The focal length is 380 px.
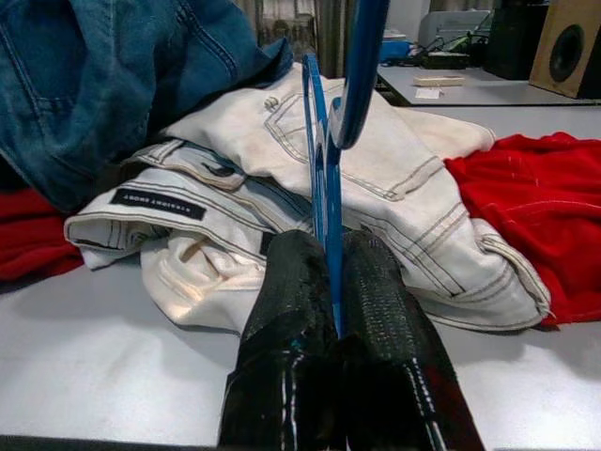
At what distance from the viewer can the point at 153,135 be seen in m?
0.323

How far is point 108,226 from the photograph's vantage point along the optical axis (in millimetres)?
252

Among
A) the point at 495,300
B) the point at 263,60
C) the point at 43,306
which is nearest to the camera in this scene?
the point at 495,300

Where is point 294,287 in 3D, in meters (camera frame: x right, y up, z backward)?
(-0.002, -0.011, -0.068)

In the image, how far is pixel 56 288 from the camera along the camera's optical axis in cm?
25.4

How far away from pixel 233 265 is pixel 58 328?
0.108 m

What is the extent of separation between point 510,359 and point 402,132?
0.184m

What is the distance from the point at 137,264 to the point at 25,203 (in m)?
0.089

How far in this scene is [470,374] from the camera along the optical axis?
0.617ft

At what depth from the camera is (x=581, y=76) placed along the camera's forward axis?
29.51 inches

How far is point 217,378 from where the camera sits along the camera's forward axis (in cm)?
19.0

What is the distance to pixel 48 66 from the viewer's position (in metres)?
0.235

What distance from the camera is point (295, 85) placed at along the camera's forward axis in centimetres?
36.8

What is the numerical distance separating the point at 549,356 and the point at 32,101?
0.329 meters

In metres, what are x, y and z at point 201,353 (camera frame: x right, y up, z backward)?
(-0.054, -0.070, -0.203)

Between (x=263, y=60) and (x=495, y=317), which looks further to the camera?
(x=263, y=60)

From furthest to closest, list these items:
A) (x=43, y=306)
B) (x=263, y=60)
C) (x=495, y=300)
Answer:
1. (x=263, y=60)
2. (x=43, y=306)
3. (x=495, y=300)

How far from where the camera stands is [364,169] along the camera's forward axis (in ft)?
0.889

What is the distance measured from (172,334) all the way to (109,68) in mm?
165

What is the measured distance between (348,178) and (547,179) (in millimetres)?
131

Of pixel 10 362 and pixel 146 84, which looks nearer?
pixel 10 362

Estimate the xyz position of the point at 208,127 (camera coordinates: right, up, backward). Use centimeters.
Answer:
(-7.4, 7.4, -29.4)
